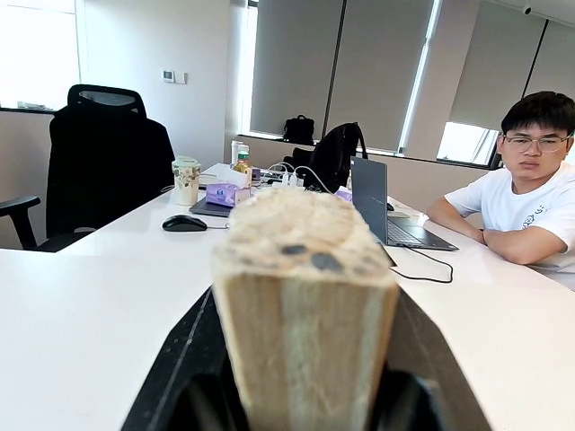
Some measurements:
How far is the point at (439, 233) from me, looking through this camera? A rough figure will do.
approx. 100 cm
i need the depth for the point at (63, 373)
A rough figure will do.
approx. 28 cm
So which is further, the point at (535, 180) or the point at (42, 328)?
the point at (535, 180)
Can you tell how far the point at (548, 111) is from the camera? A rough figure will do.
approx. 76 cm
